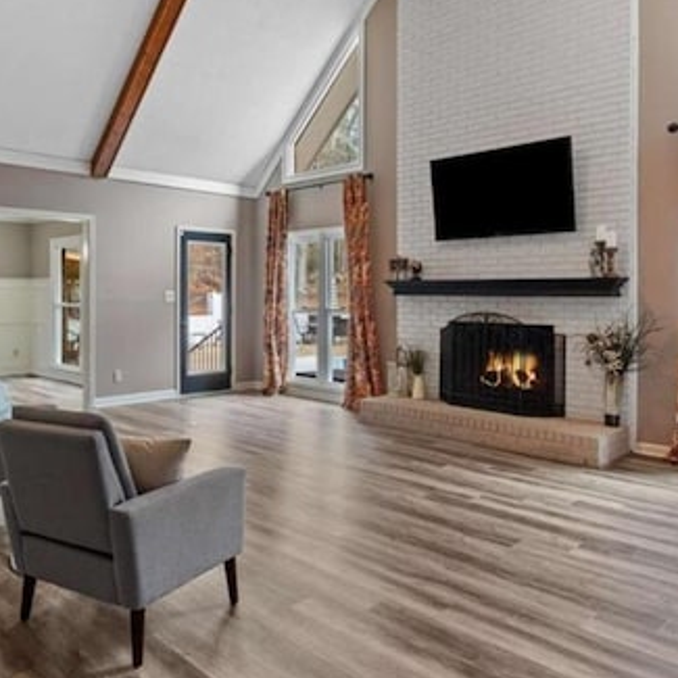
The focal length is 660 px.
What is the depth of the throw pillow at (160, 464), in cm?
279.7
